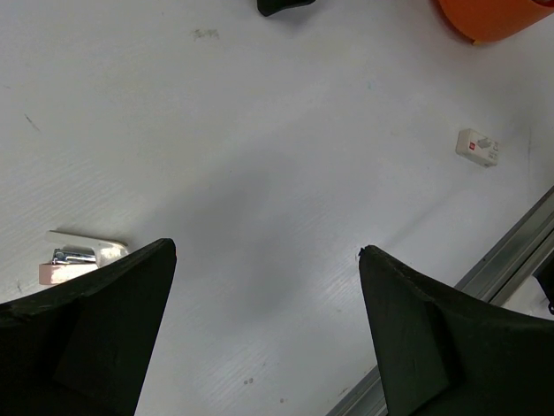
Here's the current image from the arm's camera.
[INFO] the spot at [428, 282] ↔ the small white block at [477, 147] distance (centimeters): 40
[INFO] viewer distance to the small white block at [477, 147] (centimeters): 42
[INFO] the spot at [443, 107] or the spot at [470, 312] in front: spot at [470, 312]
[INFO] range to the spot at [196, 83] (centimeters): 33
[INFO] the spot at [281, 82] observed depth (centimeters): 36
[INFO] the spot at [117, 323] observed depth (centimeters): 10
[INFO] deeper of the spot at [428, 282] and the spot at [292, 336]: spot at [292, 336]
